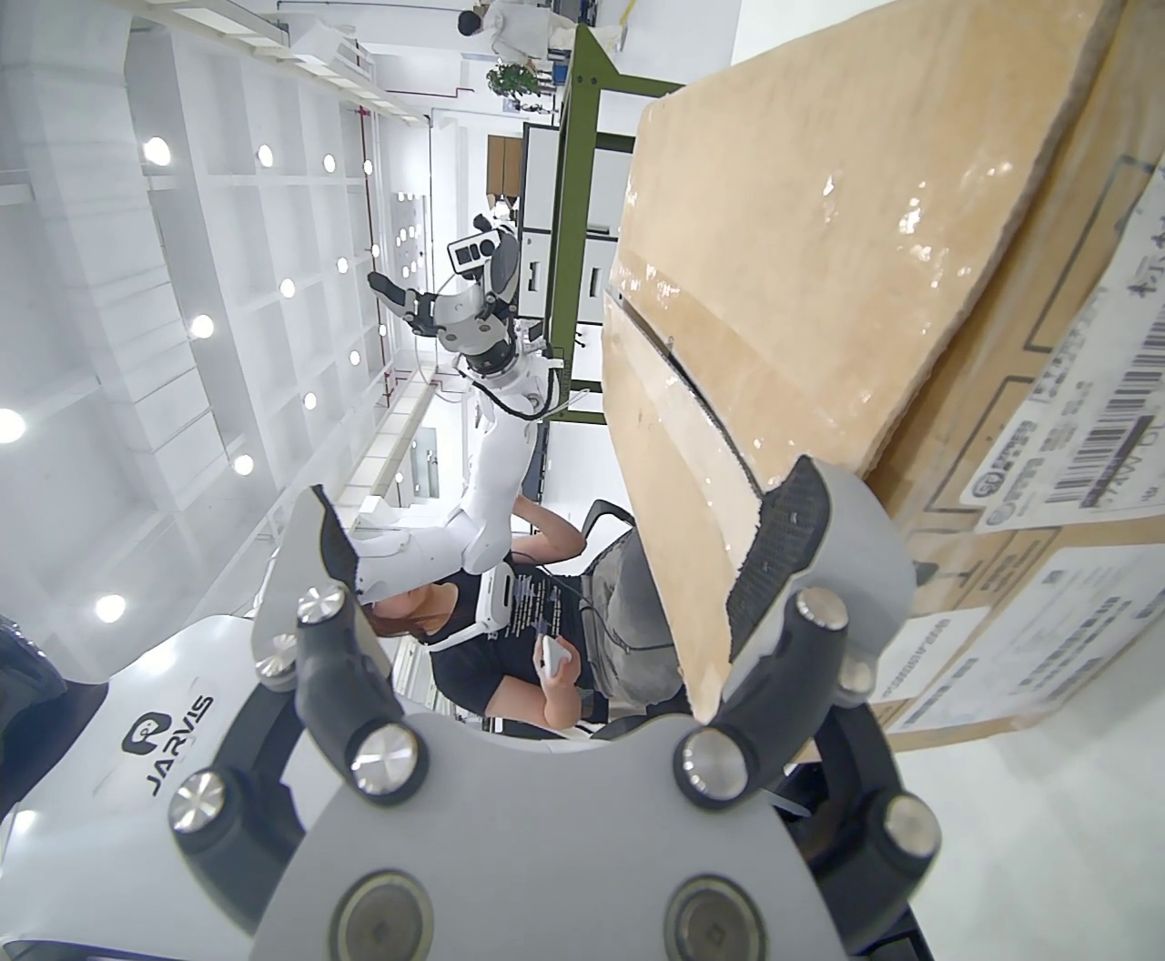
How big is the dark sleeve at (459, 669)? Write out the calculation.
True size ≈ 15.0 cm
Edge pixels: (432, 656), (497, 688)
Size in pixels = √((497 − 432)² + (688 − 656)²) = 72 px
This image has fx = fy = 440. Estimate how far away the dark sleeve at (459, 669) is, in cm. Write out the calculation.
Distance from the camera = focal length × true size ÷ size in pixels = 440 × 15.0 ÷ 72 = 91.7 cm
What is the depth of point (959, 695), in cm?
14.4
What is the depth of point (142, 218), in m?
3.731
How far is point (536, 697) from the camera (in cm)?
85.2
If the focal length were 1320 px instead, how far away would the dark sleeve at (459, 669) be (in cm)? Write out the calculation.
Distance from the camera = focal length × true size ÷ size in pixels = 1320 × 15.0 ÷ 72 = 275.0 cm
